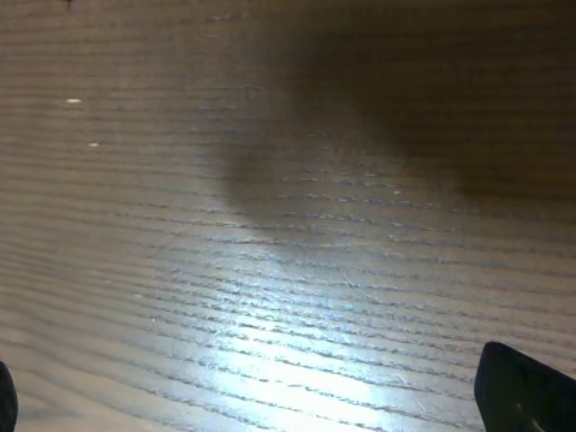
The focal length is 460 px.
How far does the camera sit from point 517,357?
90 millimetres

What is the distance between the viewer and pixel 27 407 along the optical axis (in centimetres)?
18.8

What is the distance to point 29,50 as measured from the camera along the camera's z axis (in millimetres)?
163

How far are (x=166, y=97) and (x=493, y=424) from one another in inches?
5.15

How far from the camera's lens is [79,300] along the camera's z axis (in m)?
0.174

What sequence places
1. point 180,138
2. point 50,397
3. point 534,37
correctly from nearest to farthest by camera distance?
point 534,37 → point 180,138 → point 50,397

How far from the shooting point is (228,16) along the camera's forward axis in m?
0.147

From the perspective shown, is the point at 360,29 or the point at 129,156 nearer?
the point at 360,29

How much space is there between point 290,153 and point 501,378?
8.7 centimetres

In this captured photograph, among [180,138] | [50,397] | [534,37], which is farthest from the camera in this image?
[50,397]

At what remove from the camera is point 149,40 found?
153mm

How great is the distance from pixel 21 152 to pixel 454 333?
0.554ft

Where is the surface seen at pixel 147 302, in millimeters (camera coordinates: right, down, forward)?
(-53, 33, 168)

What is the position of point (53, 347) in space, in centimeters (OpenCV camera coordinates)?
(-9.8, 5.5, 18.0)

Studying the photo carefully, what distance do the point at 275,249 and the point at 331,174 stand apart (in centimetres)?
3.1

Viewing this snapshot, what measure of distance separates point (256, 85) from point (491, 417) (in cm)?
11.0

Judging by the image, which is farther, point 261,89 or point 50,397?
point 50,397

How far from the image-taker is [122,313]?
17.1 centimetres

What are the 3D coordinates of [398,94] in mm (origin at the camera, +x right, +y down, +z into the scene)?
(32, -36, 141)

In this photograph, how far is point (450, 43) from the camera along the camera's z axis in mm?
136

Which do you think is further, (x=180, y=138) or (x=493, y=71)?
(x=180, y=138)

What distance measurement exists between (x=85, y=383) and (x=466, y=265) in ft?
0.495

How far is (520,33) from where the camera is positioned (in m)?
0.133
